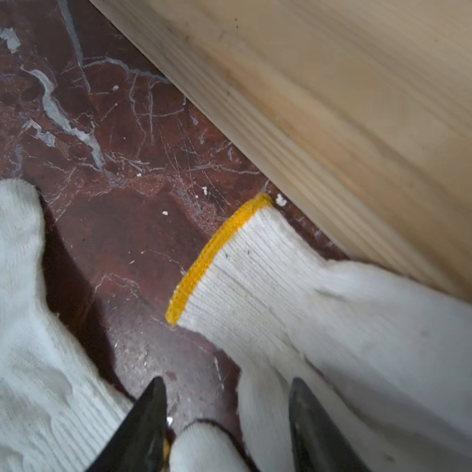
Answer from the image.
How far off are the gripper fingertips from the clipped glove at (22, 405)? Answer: About 114 mm.
